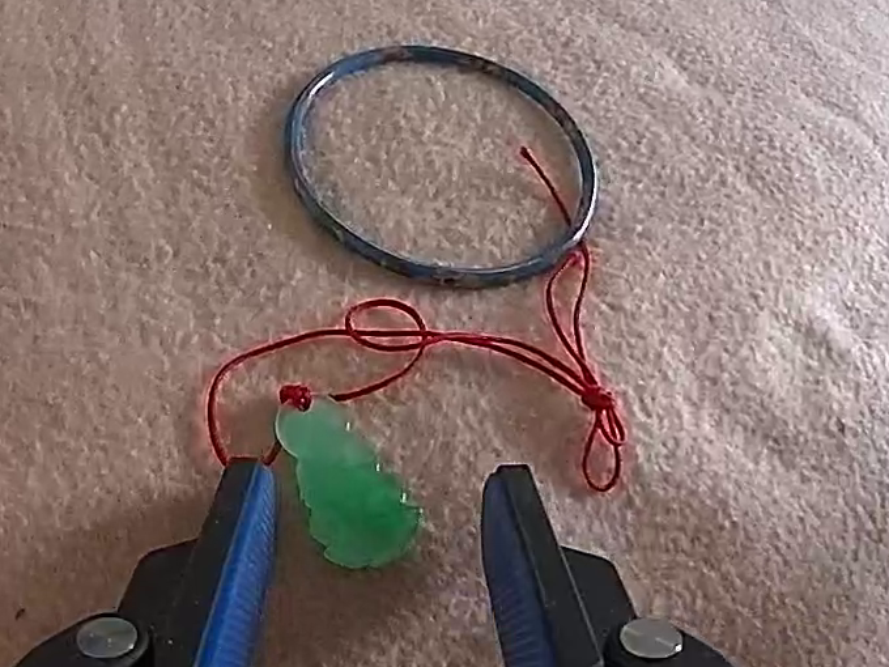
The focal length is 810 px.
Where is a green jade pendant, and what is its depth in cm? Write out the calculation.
Position in the image: (364, 521)
Opposite edges: (287, 405), (391, 561)
Size in pixels = √((391 - 287)² + (561 - 405)²) = 187 px
Actual size ≈ 3.1 cm
Depth = focal length × actual size / size in pixels = 810 × 3.1 / 187 = 13.4 cm
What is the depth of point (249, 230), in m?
0.155
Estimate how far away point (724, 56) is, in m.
0.229
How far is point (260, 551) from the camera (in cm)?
10.0
